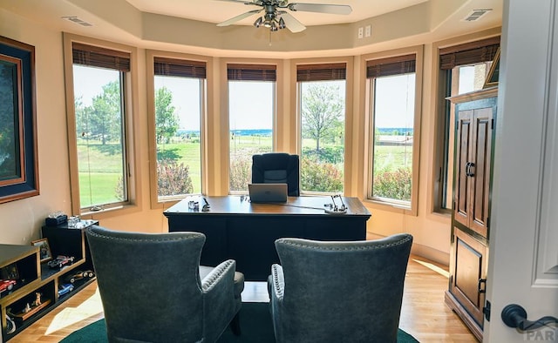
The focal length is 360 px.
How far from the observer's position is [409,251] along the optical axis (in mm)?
1771

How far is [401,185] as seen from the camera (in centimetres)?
464

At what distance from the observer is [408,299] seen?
3.23 metres

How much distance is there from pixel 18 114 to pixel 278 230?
245 cm

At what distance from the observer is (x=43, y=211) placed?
3.49 metres

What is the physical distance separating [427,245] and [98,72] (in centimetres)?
433

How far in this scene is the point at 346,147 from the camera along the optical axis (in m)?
4.94

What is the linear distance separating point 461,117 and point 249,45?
9.19 ft

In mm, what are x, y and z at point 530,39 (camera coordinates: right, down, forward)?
(577, -303, 831)

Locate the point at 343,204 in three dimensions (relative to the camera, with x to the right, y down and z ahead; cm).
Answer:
(59, 30, 334)

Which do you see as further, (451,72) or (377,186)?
(377,186)

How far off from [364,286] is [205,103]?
3.82 meters

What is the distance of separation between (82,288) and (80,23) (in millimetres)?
2516

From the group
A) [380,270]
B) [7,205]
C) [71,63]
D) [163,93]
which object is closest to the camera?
[380,270]

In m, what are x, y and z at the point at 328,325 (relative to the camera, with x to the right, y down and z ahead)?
(0.24, 0.73, 1.73)

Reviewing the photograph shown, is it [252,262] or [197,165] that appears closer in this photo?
[252,262]

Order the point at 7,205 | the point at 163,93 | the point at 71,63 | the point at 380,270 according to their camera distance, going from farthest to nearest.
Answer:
the point at 163,93 → the point at 71,63 → the point at 7,205 → the point at 380,270

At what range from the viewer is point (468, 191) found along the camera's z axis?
277 centimetres

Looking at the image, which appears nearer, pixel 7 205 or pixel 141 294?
pixel 141 294

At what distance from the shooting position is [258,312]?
9.73 ft

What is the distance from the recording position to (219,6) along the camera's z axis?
3924mm

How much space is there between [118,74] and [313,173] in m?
2.86

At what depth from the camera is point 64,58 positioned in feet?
12.3
